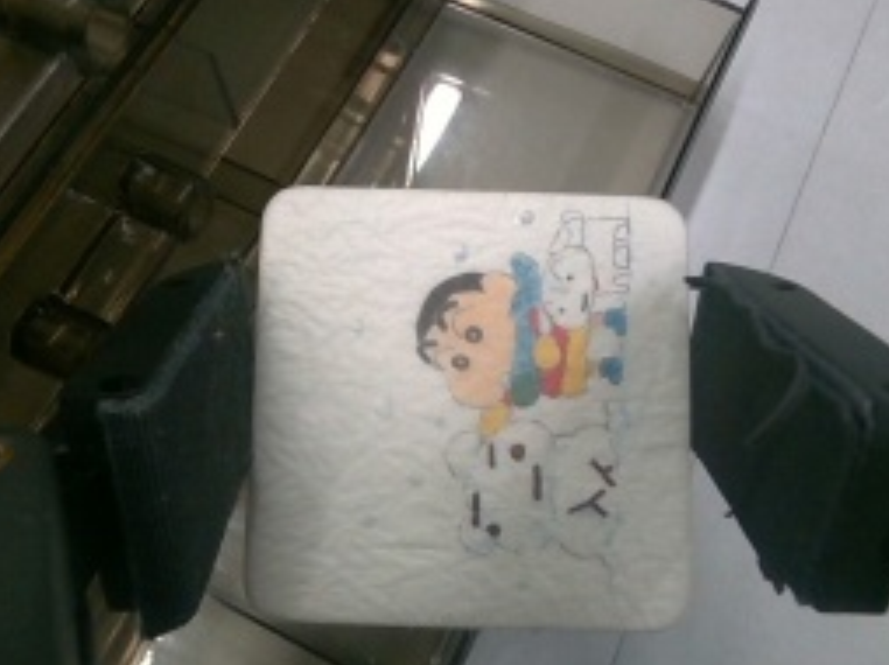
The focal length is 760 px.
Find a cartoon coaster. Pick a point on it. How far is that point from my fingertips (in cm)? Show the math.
Where the fingertips would meet: at (453, 356), depth ≈ 10.8 cm
Cartoon coaster: at (467, 481), depth ≈ 8.9 cm
Forward = object depth − fingertip depth = 8.9 − 10.8 = -1.9 cm
Right of the fingertips ≈ 0.1 cm
Down from the fingertips ≈ 1.5 cm
Distance = √(forward² + right² + down²) = √((-1.9)² + 0.1² + 1.5²) = 2.4 cm
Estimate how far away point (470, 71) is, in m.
0.178
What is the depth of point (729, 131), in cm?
17.4
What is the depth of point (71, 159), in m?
0.096
